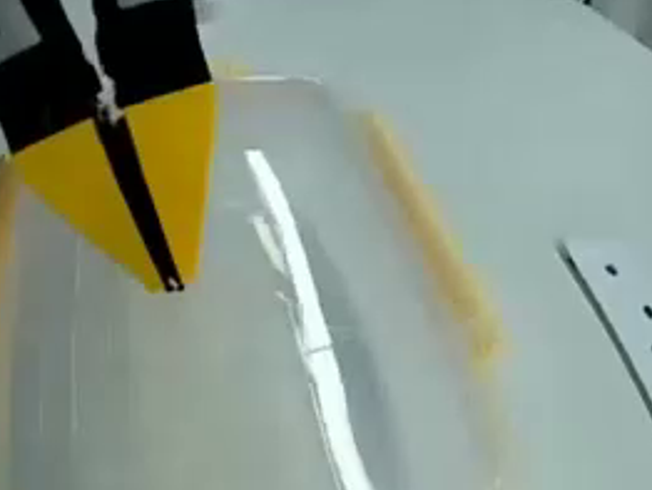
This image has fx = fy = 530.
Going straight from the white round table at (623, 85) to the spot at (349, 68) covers 39.2 cm.
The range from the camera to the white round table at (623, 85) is 57.9 cm.
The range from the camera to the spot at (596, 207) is 34.6 cm.
